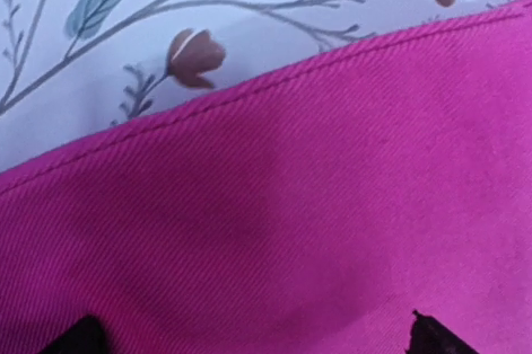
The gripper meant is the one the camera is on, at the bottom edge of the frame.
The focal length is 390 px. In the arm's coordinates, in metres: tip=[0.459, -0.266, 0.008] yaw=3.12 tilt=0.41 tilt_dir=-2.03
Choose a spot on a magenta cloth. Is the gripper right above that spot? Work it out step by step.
Magenta cloth: at (254, 235)
Where the gripper would land: (254, 333)
Gap right in the picture ~ -0.001 m
Gap up in the picture ~ 0.029 m
Picture right, in the arm's axes = (cos(yaw), sin(yaw)) = (cos(3.12), sin(3.12)) = (-1.000, 0.022)
Picture up, in the arm's axes = (-sin(yaw), cos(yaw)) = (-0.022, -1.000)
Move = gap right * picture right + gap up * picture up = -0.001 * (-1.000, 0.022) + 0.029 * (-0.022, -1.000) = (0.000, -0.029) m
Goal = tip + move = (0.459, -0.266) + (0.000, -0.029) = (0.459, -0.295) m
Length of the move = sqrt(0.000**2 + (-0.029)**2) = 0.029 m
Lined up (within 0.02 m)? 0.029 >= 0.02, so no
